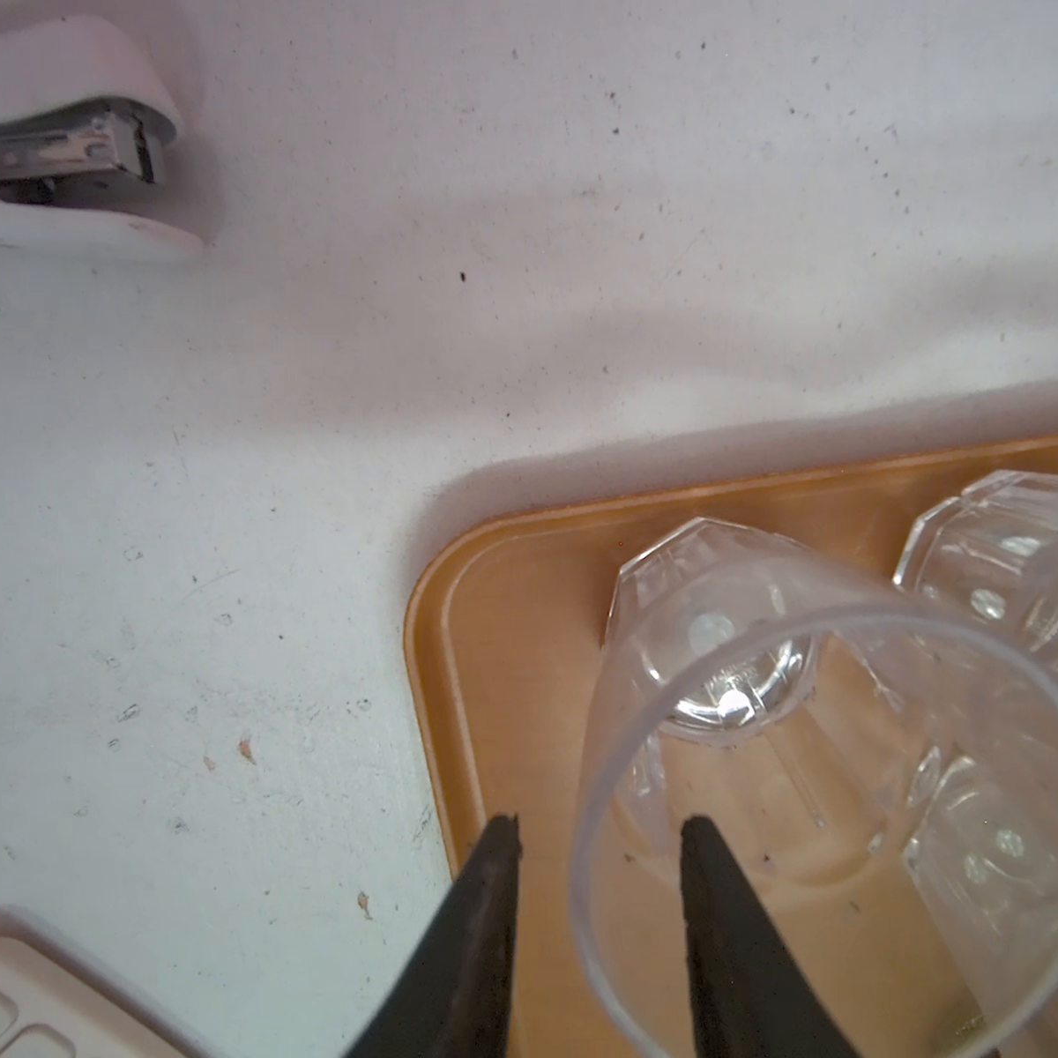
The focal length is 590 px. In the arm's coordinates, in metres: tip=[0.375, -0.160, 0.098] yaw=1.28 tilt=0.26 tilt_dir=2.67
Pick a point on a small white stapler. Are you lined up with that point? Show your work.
Small white stapler: pixel (21, 130)
Spot straight below the gripper: (577, 645)
Gap right in the image ≈ -0.116 m
Gap up in the image ≈ 0.118 m
Image right, in the arm's axes = (cos(yaw), sin(yaw)) = (cos(1.28), sin(1.28)) = (0.287, 0.958)
Image up, in the arm's axes = (-sin(yaw), cos(yaw)) = (-0.958, 0.287)
Move = gap right × image right + gap up × image up = -0.116 × (0.287, 0.958) + 0.118 × (-0.958, 0.287) = (-0.146, -0.077) m
Target = tip + move = (0.375, -0.160) + (-0.146, -0.077) = (0.229, -0.237) m
Length of the move = √((-0.146)² + (-0.077)²) = 0.165 m
Lined up (within 0.02 m)? 0.165 ≥ 0.02, so no
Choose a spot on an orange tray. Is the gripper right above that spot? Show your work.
Orange tray: pixel (515, 592)
Spot straight below the gripper: (577, 645)
Gap right in the image ≈ -0.017 m
Gap up in the image ≈ 0.016 m
Image right, in the arm's axes = (cos(yaw), sin(yaw)) = (cos(1.28), sin(1.28)) = (0.287, 0.958)
Image up, in the arm's axes = (-sin(yaw), cos(yaw)) = (-0.958, 0.287)
Move = gap right × image right + gap up × image up = -0.017 × (0.287, 0.958) + 0.016 × (-0.958, 0.287) = (-0.020, -0.012) m
Target = tip + move = (0.375, -0.160) + (-0.020, -0.012) = (0.355, -0.172) m
Length of the move = √((-0.020)² + (-0.012)²) = 0.023 m
Lined up (within 0.02 m)? 0.023 ≥ 0.02, so no
